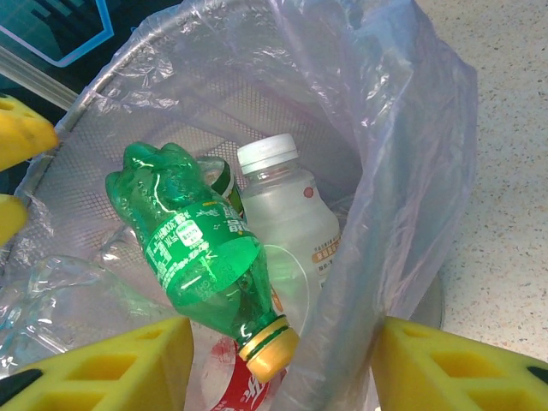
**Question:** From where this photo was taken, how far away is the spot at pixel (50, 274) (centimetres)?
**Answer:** Estimated at 22.6 cm.

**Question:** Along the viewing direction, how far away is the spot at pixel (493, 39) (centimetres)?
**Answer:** It's about 38.5 cm away.

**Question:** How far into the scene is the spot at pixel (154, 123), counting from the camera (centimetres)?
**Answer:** Around 25.7 cm.

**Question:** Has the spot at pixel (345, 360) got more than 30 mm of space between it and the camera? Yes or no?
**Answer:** Yes.

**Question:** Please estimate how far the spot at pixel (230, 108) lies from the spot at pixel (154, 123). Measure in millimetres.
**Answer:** Just about 60 mm.

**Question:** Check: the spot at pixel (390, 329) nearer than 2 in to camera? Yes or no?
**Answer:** No.

